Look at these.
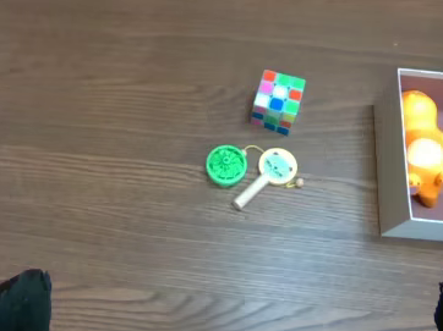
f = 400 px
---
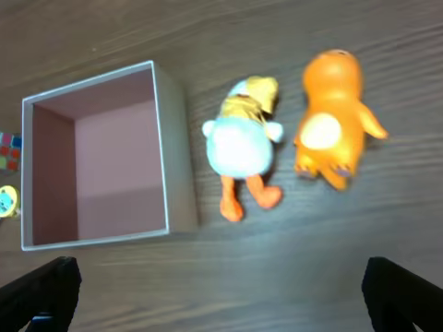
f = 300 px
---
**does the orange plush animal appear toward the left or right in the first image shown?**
right

